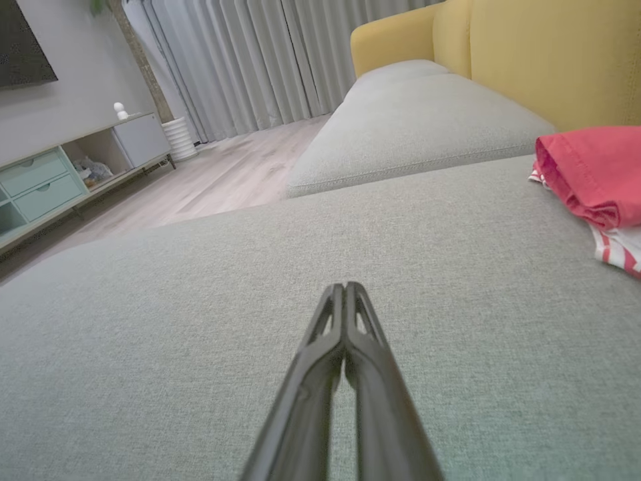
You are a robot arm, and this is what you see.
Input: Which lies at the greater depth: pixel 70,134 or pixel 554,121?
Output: pixel 70,134
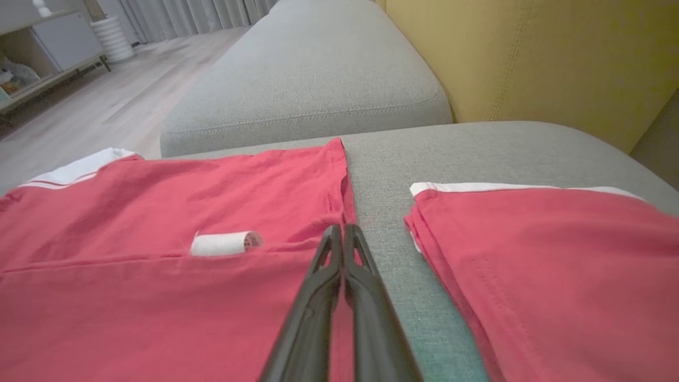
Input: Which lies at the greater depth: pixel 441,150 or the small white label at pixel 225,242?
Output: pixel 441,150
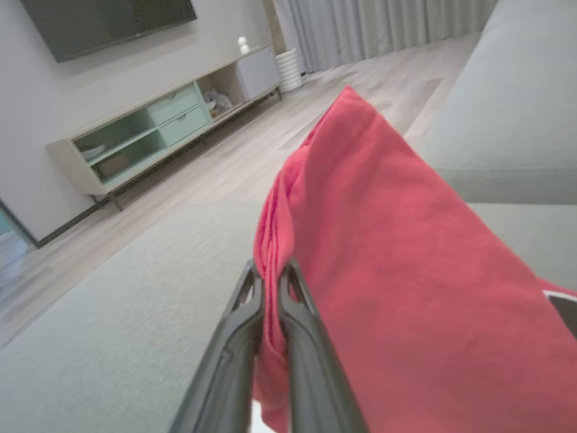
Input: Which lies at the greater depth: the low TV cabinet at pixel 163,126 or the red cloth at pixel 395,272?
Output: low TV cabinet
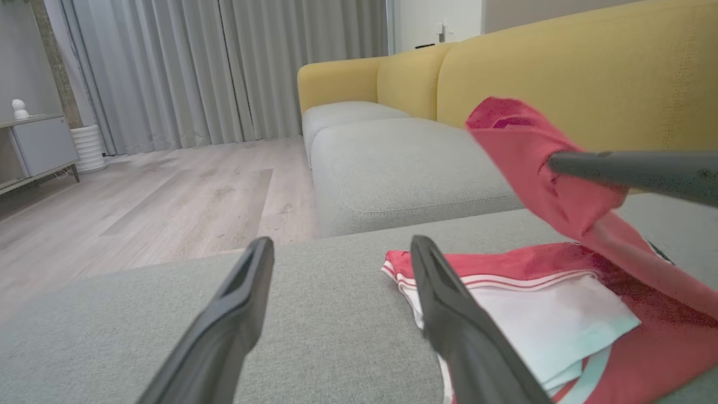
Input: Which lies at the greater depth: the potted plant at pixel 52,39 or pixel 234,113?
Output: pixel 234,113
